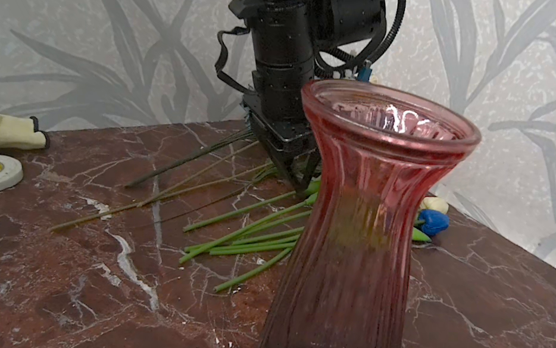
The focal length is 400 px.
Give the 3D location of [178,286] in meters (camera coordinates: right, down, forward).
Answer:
(-0.089, 0.099, 0.393)

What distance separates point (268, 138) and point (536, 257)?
0.42m

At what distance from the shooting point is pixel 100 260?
1.349 ft

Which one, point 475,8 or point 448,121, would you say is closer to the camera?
point 448,121

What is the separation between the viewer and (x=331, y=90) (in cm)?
24.0

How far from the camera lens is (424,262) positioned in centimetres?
47.7

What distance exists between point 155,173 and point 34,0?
0.30m

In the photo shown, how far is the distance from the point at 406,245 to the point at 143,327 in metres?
0.23

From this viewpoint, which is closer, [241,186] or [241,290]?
[241,290]

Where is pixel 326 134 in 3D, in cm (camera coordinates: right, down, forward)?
(2.5, -1.7, 19.7)

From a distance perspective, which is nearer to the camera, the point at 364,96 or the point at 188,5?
the point at 364,96

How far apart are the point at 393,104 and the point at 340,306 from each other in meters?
0.12

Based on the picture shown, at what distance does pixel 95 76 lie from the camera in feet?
2.37

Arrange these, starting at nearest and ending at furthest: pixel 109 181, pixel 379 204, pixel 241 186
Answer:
1. pixel 379 204
2. pixel 109 181
3. pixel 241 186

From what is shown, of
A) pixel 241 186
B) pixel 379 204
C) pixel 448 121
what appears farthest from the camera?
pixel 241 186

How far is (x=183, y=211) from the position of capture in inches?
19.83

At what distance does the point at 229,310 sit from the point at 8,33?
52.1 centimetres

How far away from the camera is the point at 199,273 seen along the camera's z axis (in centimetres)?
41.1

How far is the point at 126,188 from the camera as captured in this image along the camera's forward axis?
53.3 centimetres

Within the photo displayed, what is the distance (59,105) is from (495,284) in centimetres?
70.1

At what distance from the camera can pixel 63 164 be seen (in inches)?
22.08

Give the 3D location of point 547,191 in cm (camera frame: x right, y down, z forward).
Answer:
(40.4, 2.5, 54.6)

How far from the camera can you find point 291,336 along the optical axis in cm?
24.8
